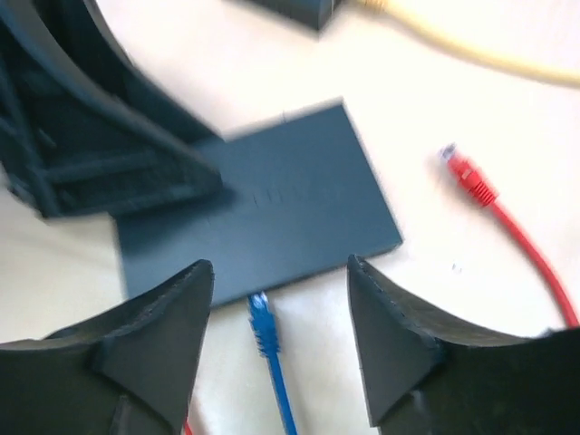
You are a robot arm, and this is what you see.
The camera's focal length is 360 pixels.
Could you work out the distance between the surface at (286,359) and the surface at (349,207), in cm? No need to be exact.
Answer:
9 centimetres
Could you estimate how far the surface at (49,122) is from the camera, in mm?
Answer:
158 millimetres
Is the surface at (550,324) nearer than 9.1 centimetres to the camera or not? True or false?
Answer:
false
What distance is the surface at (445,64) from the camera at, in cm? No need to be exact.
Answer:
26 centimetres
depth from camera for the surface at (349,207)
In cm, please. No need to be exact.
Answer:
21 centimetres
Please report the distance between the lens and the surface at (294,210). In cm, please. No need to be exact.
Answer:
21 centimetres
